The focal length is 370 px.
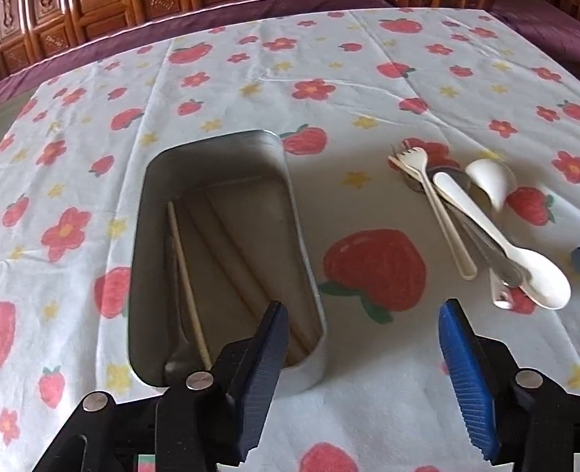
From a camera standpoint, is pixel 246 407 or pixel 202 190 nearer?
pixel 246 407

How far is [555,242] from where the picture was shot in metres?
0.265

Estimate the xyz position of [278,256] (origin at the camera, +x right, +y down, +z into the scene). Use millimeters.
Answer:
(-10, 16, 296)

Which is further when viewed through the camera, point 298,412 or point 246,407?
point 298,412

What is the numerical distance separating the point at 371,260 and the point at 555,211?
190 millimetres

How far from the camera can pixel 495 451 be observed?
0.056m

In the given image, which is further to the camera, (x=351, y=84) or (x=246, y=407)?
(x=351, y=84)

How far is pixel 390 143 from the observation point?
36.6 centimetres

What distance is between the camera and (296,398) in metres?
0.225

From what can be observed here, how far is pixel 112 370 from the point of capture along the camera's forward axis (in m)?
0.251

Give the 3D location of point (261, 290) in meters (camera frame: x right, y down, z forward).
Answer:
(-0.022, 0.041, 0.278)

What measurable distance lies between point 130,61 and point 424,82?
52.7 centimetres

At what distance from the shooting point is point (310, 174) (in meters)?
0.350

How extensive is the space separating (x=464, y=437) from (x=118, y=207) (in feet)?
1.193

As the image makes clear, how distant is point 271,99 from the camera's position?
44.3cm

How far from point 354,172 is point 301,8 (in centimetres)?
87.4

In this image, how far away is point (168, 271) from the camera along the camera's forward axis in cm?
29.7

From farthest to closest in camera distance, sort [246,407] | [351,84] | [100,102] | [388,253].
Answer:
[100,102] → [351,84] → [388,253] → [246,407]

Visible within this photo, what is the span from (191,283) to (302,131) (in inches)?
8.10

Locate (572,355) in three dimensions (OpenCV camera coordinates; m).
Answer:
(0.201, 0.094, 0.203)

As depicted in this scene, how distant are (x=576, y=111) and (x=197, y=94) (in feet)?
1.757

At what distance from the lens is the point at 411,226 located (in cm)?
29.8

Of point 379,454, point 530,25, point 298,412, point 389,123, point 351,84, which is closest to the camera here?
point 379,454
